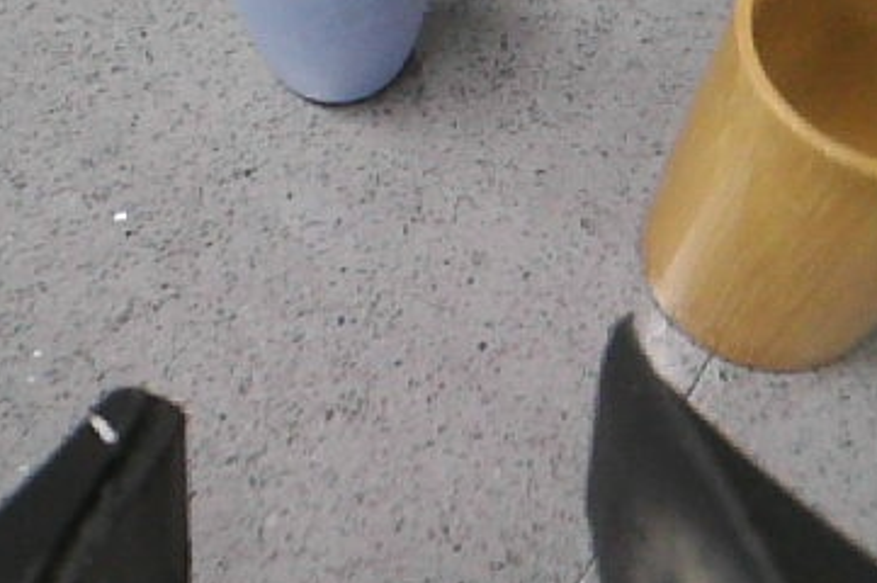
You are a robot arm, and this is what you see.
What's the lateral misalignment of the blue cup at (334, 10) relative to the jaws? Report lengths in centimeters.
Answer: left 1.2 cm
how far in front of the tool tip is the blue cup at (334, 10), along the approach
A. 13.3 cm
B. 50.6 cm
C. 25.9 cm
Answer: C
